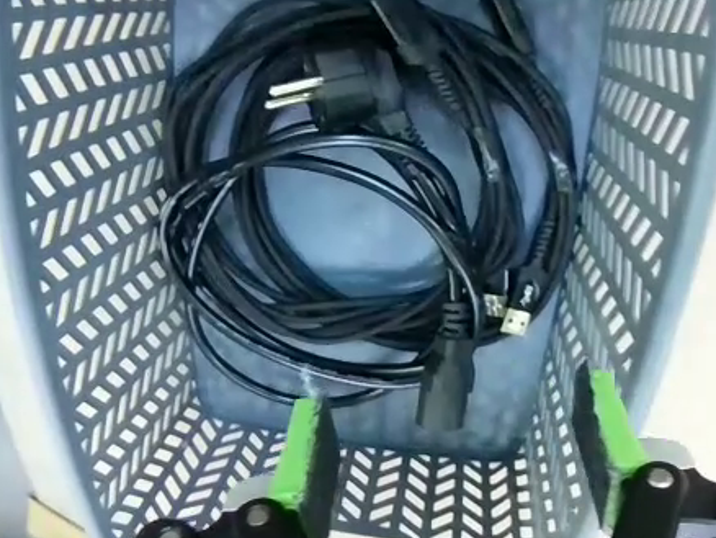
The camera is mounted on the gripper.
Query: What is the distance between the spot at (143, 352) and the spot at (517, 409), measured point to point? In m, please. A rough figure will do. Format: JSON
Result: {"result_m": 0.21}
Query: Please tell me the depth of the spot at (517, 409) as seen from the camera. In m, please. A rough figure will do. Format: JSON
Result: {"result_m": 0.32}
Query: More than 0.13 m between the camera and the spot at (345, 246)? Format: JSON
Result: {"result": true}
